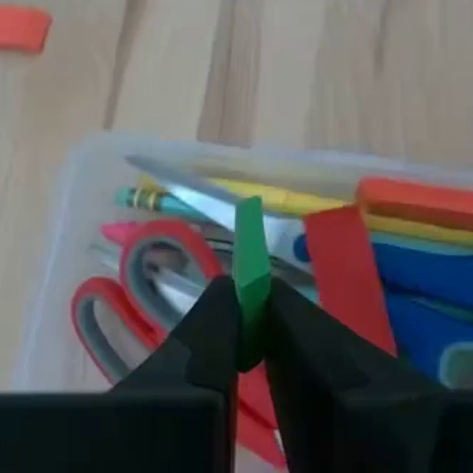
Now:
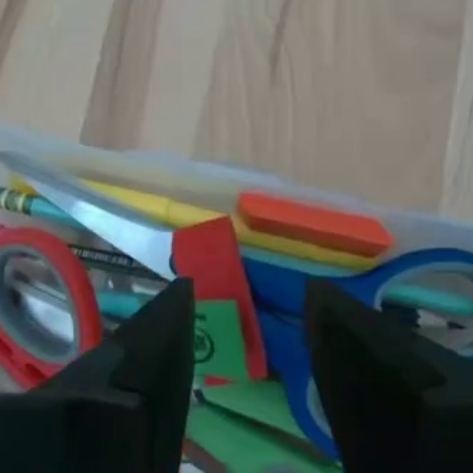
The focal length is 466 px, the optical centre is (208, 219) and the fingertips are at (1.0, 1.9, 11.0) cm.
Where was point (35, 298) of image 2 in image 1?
[167, 286]
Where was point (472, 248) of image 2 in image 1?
out of view
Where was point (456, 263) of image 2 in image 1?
out of view
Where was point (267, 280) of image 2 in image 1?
[393, 263]
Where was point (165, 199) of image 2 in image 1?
[284, 190]
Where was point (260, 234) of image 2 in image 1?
[379, 217]
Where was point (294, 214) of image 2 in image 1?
[418, 194]
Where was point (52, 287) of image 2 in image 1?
[182, 275]
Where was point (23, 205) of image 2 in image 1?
[154, 203]
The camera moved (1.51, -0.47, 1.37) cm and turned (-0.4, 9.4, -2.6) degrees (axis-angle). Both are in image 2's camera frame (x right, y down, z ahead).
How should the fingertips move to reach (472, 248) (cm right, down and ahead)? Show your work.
Match in image 1: out of view, so can't triangulate
Depth by eye ≈ 14.3 cm
Right of the camera = (x − centre x) × depth ÷ focal length = (472 − 208) × 14.3 ÷ 466 = 8.1 cm
Down from the camera = (y − centre y) × depth ÷ focal length = (248 − 219) × 14.3 ÷ 466 = 0.9 cm
Offset = (right, down, depth) − fingertips = (8.1, 0.9, 14.3) − (1.0, 1.9, 11.0) = (7.1, -1.0, 3.3) cm
Would the fingertips close on that exact spot? no
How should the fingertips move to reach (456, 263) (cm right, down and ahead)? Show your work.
Match in image 1: out of view, so can't triangulate
Depth by eye ≈ 13.8 cm
Right of the camera = (x − centre x) × depth ÷ focal length = (456 − 208) × 13.8 ÷ 466 = 7.3 cm
Down from the camera = (y − centre y) × depth ÷ focal length = (263 − 219) × 13.8 ÷ 466 = 1.3 cm
Offset = (right, down, depth) − fingertips = (7.3, 1.3, 13.8) − (1.0, 1.9, 11.0) = (6.3, -0.6, 2.8) cm
Would the fingertips close on that exact spot? no
